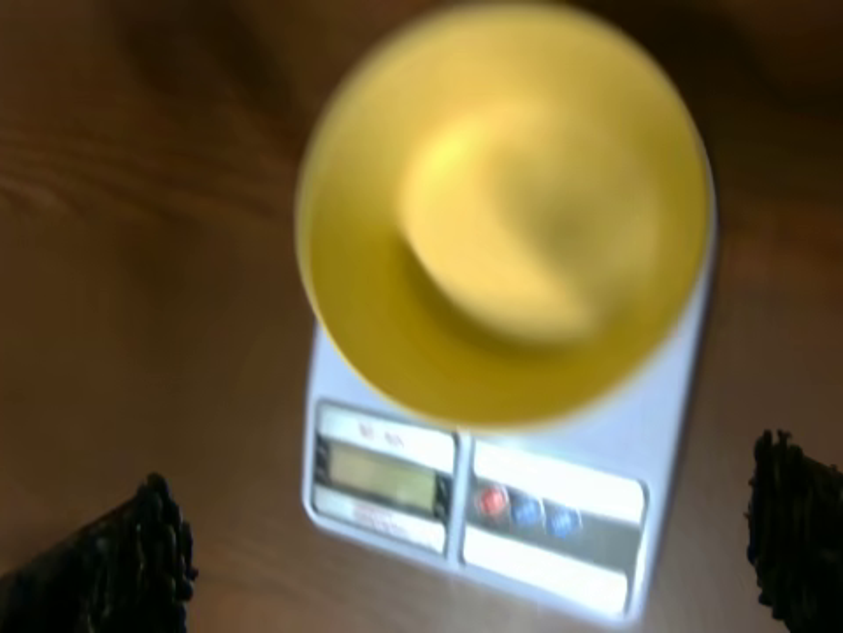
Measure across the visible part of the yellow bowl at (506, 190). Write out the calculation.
Actual size ≈ 11.8 cm
Edge pixels: (329, 337), (675, 89)
Apparent size = √((675 - 329)² + (337 - 89)²) = 426 px
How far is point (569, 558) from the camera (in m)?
0.22
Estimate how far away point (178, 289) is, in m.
0.31
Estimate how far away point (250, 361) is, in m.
0.29
